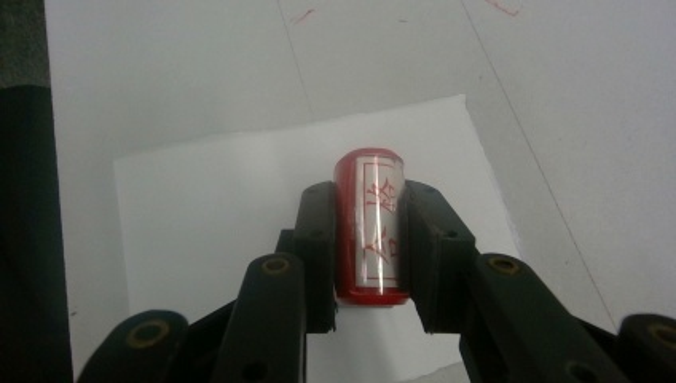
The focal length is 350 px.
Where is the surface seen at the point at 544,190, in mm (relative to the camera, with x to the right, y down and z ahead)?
(91, 0, 151)

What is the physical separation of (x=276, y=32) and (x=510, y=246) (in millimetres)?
142

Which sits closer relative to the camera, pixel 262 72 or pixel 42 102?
pixel 262 72

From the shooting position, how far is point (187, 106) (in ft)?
0.50

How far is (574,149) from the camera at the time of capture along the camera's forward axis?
157mm

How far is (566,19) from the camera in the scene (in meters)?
0.18

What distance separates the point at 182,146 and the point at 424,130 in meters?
0.10

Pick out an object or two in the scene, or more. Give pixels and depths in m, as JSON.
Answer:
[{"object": "red stamp", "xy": [370, 229], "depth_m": 0.091}]

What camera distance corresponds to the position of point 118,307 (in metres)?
0.13

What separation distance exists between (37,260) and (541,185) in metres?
0.23

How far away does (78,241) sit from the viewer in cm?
13.3

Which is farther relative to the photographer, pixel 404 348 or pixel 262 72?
pixel 262 72

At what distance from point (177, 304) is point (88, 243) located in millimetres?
43

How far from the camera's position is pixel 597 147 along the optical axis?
0.16 metres

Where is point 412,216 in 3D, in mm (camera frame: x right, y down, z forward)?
(19, 7, 90)

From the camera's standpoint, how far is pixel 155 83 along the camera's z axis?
0.504 feet

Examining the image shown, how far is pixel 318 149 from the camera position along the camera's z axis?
0.15m

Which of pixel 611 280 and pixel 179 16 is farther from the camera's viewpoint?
pixel 179 16
